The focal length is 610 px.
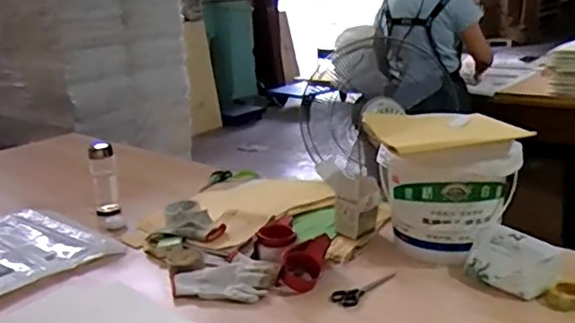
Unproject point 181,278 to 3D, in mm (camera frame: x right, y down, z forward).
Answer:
(-194, 213, 1112)

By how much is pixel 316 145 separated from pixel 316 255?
2.005ft

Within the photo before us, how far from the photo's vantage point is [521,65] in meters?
2.605

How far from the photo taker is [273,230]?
1.194 meters

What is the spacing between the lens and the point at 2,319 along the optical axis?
1.084 meters

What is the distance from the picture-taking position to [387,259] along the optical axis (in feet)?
3.915

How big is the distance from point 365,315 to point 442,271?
184 mm

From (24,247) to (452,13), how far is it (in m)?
1.558

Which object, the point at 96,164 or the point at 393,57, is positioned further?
the point at 393,57

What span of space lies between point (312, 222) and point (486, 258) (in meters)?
0.374

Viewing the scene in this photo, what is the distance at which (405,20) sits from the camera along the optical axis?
7.198ft

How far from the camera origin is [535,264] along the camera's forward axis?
1.036 meters

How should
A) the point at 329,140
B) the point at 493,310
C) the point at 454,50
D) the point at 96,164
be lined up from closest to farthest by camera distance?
the point at 493,310 → the point at 96,164 → the point at 329,140 → the point at 454,50

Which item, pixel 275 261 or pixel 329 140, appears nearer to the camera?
pixel 275 261

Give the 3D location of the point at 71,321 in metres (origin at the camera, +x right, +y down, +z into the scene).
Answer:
(-0.417, 0.308, 1.165)

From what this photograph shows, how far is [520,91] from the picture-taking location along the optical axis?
2369 millimetres

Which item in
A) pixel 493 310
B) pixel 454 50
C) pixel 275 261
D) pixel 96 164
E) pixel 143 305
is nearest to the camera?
pixel 493 310

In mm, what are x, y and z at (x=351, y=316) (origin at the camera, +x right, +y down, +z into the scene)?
(107, 259, 1033)

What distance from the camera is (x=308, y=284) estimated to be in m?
1.098

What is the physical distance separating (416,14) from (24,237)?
148.8 cm

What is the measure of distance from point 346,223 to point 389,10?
1233 mm

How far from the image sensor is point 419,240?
1.172 meters

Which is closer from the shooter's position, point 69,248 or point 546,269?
point 546,269
